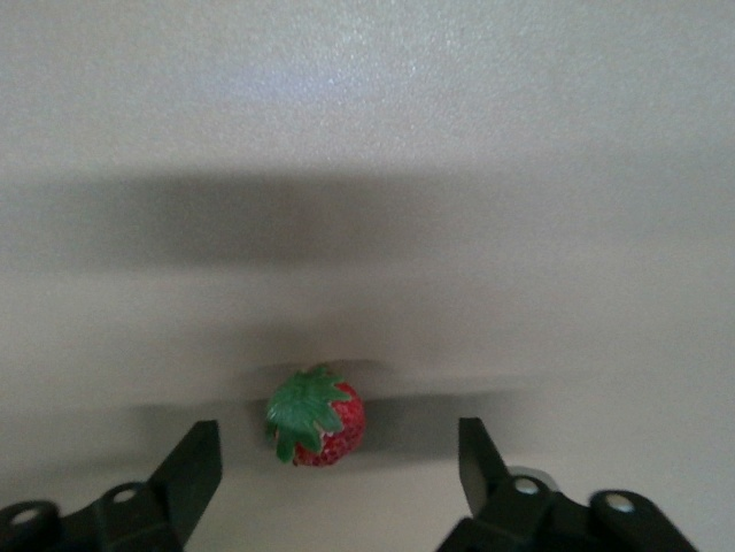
What's the camera depth reading for the strawberry? In inches, please. -> Maybe 5.7 inches.
How wide should I open the fingers to get around the strawberry? In inches, please. -> It's about 1.3 inches across.
